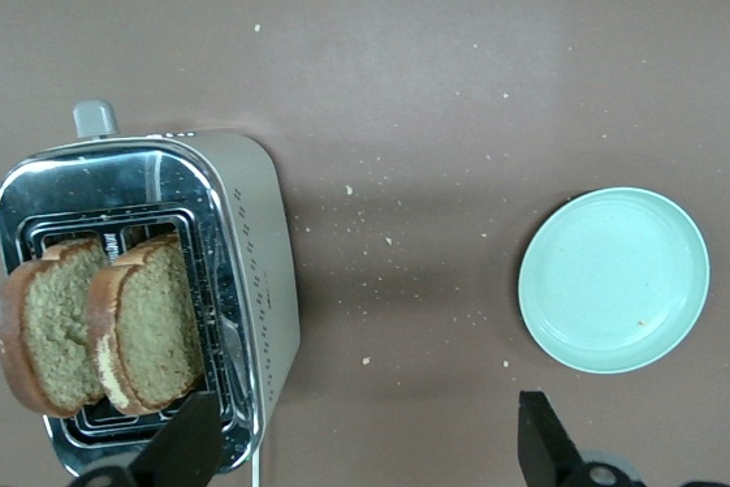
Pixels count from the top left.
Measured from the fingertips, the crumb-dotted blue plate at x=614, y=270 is forty-three centimetres away.
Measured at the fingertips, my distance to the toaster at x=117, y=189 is twenty-four centimetres.
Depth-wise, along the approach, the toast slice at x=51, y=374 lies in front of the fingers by thirteen centimetres.
